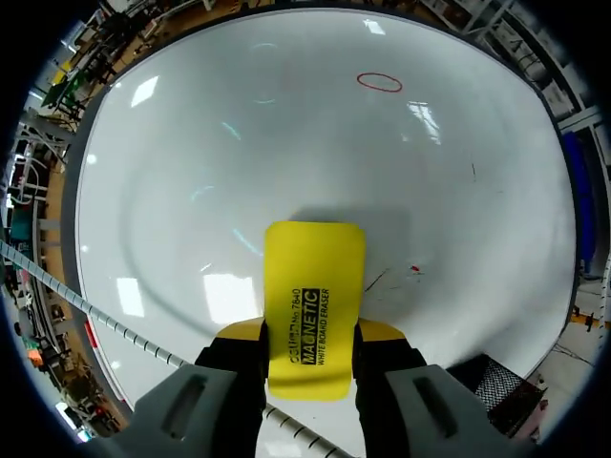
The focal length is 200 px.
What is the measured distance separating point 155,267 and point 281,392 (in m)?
0.13

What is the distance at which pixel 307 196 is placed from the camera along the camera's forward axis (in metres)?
0.12

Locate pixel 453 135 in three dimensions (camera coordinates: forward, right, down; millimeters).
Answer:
(122, 121, -83)

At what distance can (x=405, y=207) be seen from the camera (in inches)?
4.76

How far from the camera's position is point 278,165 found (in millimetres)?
122

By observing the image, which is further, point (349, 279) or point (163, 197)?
point (163, 197)

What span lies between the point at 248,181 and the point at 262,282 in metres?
0.07

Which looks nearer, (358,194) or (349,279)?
(349,279)

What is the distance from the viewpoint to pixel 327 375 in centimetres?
8.5

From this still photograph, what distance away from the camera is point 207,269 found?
120 mm

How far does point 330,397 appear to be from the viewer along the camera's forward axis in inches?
3.33

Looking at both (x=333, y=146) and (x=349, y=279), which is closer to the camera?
(x=349, y=279)

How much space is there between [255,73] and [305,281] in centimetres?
16.5

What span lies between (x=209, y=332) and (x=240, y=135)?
0.14m

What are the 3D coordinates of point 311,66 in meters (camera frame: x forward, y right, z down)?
(0.124, 0.001, -0.139)

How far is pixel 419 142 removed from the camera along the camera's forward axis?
12.2cm

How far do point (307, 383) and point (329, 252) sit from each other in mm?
71

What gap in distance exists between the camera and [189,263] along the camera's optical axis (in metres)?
0.12

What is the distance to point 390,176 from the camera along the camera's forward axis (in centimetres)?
12.1

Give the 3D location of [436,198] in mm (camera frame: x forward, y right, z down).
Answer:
(121, 89, -25)
